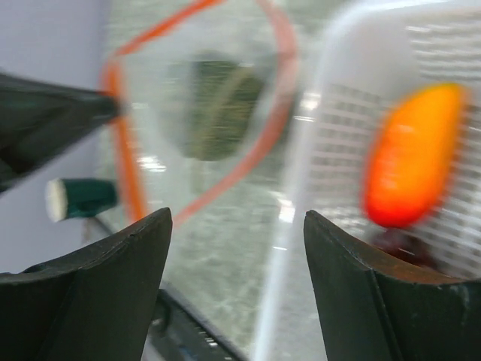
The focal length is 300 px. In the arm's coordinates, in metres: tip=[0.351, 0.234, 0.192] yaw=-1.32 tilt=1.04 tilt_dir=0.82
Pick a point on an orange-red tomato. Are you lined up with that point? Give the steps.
Orange-red tomato: pixel (409, 162)
Spot straight below the gripper: (344, 195)
Offset right in the image: about 0.048 m
Offset up in the image: about 0.027 m
Image right, in the arm's axes = (cos(yaw), sin(yaw)) = (cos(-1.32), sin(-1.32)) = (0.248, -0.969)
Image up, in the arm's axes = (-sin(yaw), cos(yaw)) = (0.969, 0.248)
Move = offset right * image right + offset up * image up = 0.048 * (0.248, -0.969) + 0.027 * (0.969, 0.248) = (0.038, -0.040) m
Goal = tip + move = (0.351, 0.234) + (0.038, -0.040) = (0.389, 0.194) m
Distance to move = sqrt(0.038^2 + (-0.040)^2) = 0.055 m
Lined up (within 0.02 m)? 0.055 >= 0.02, so no
